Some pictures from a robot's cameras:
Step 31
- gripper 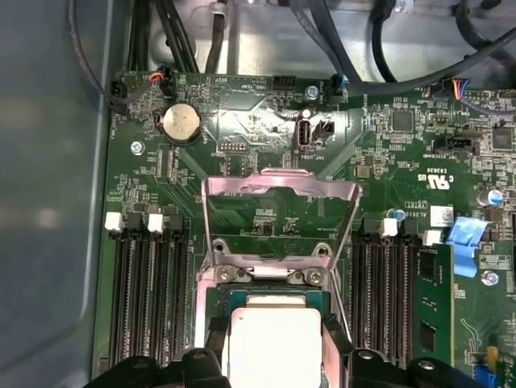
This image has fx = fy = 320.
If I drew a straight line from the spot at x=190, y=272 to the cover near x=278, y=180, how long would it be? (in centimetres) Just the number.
7.9
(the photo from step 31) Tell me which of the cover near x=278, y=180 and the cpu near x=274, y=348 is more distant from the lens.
cpu
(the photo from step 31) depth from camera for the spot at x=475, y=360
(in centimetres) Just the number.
17.0
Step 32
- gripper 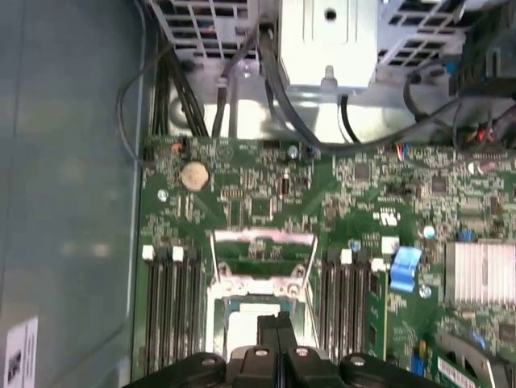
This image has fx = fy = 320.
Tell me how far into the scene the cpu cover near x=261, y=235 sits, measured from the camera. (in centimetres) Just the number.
23.1
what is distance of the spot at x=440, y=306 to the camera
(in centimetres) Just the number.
23.2
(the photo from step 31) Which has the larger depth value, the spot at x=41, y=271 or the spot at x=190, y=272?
spot at x=190, y=272
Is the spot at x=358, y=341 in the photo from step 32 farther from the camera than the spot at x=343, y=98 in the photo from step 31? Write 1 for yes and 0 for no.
1
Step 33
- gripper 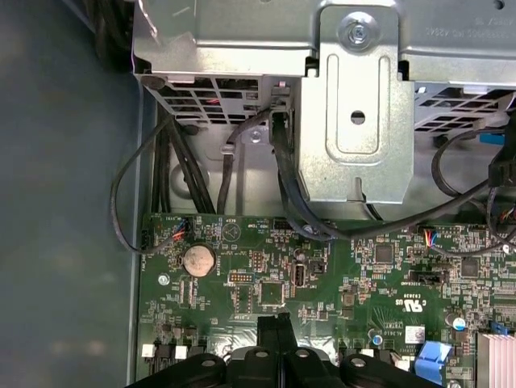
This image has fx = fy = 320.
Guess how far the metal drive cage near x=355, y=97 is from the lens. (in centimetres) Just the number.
13.4
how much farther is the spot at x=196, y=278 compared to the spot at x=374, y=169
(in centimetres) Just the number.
8.1
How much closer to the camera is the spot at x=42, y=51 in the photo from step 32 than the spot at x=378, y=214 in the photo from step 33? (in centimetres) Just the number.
8.9
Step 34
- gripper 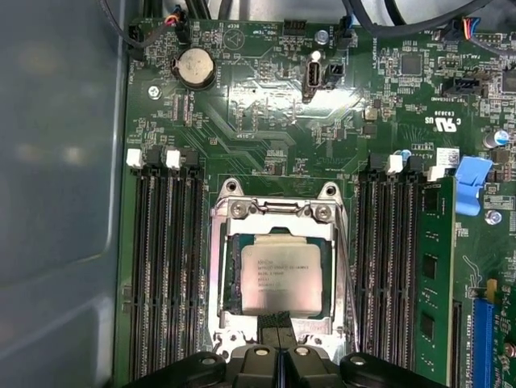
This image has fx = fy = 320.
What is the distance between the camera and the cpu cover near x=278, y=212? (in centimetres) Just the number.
17.4
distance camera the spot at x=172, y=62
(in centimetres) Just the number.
17.8
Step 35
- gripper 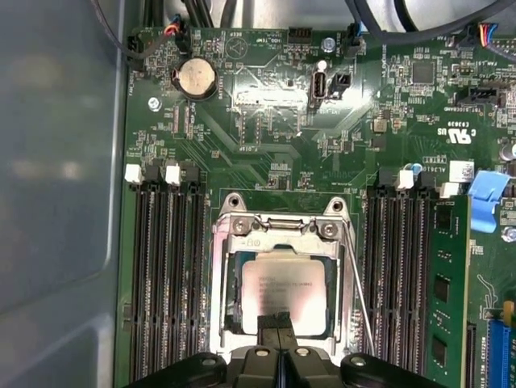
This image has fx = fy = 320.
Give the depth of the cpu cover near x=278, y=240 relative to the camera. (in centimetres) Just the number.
16.7
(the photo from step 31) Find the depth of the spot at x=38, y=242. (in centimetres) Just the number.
12.3
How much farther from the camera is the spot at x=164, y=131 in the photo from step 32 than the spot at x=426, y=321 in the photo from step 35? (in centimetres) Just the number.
8.6
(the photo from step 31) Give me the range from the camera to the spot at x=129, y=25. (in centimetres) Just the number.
19.5
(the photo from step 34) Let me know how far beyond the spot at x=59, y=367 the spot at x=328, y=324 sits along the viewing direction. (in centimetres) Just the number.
3.7
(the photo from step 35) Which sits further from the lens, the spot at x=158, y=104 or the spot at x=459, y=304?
spot at x=158, y=104
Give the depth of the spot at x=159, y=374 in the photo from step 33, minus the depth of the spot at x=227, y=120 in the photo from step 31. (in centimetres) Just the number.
-8.3
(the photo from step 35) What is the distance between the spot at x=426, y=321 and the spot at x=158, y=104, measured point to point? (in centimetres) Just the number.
18.4
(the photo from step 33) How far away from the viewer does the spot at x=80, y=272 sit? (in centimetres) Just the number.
14.7
